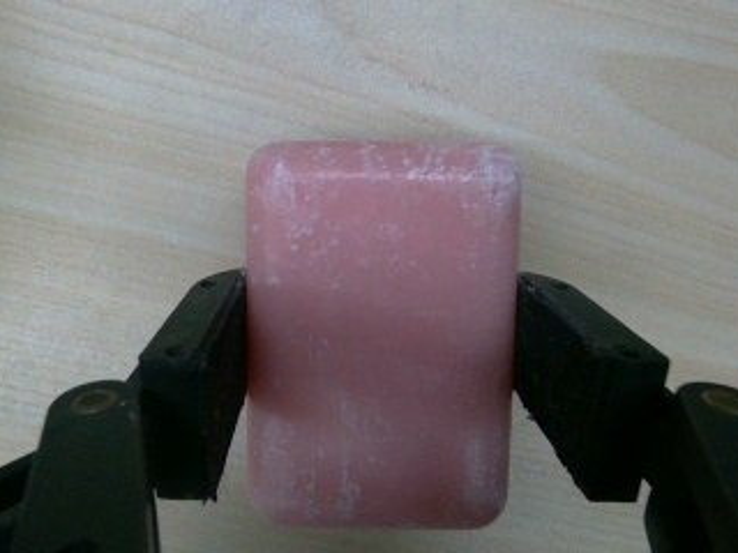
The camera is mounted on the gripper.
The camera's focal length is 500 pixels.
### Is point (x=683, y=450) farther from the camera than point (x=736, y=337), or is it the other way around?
point (x=736, y=337)

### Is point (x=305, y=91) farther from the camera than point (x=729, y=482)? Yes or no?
yes

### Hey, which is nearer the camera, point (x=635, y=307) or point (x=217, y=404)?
point (x=217, y=404)

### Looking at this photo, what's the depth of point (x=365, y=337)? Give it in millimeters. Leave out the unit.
79

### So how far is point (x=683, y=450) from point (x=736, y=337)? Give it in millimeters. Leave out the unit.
86

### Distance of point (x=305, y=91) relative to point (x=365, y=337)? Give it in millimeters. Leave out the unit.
67

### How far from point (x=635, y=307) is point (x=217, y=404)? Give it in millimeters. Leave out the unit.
106

